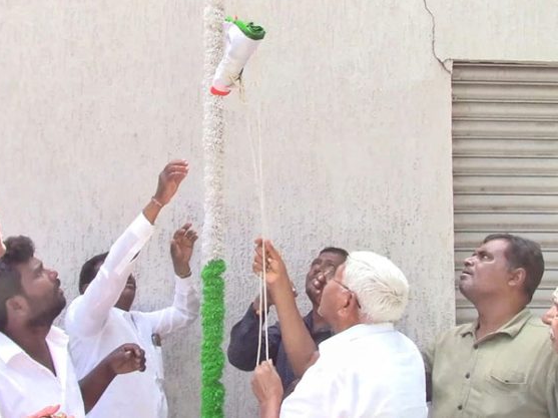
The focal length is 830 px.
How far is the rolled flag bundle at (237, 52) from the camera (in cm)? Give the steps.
Edges: (240, 19), (224, 96)
Real size ≈ 28.7 cm
Size in the image = √((240 - 224)² + (96 - 19)²) = 79 px
Depth = focal length × real size / size in the image = 830 × 28.7 / 79 = 301.5 cm
